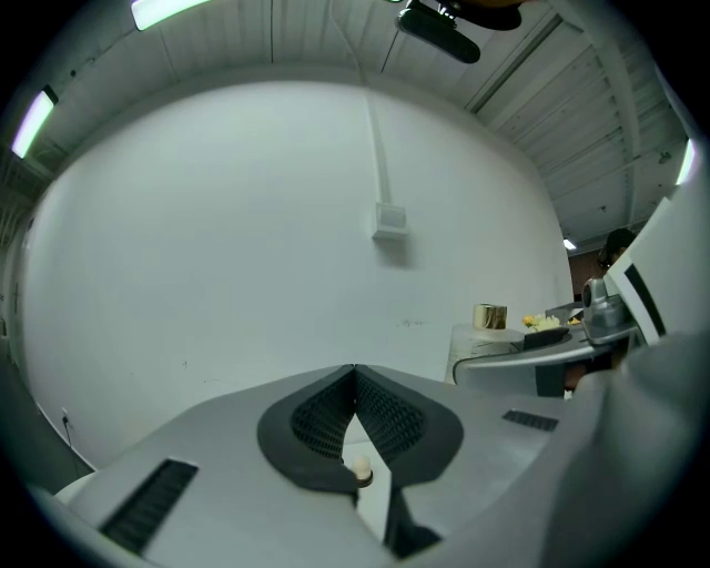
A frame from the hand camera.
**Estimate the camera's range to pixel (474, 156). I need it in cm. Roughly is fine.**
64 centimeters.

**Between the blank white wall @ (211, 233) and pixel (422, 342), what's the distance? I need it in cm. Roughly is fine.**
62 centimeters.

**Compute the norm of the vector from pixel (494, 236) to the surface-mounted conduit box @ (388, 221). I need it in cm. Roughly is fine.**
52 centimeters.

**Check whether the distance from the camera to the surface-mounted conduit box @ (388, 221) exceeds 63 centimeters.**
Nope.

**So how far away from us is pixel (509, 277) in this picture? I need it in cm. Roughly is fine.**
56 centimeters.

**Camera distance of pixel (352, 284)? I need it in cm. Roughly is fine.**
40 centimeters.

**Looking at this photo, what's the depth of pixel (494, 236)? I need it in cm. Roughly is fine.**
56 centimeters.

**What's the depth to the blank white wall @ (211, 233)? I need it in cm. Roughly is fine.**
34 centimeters.

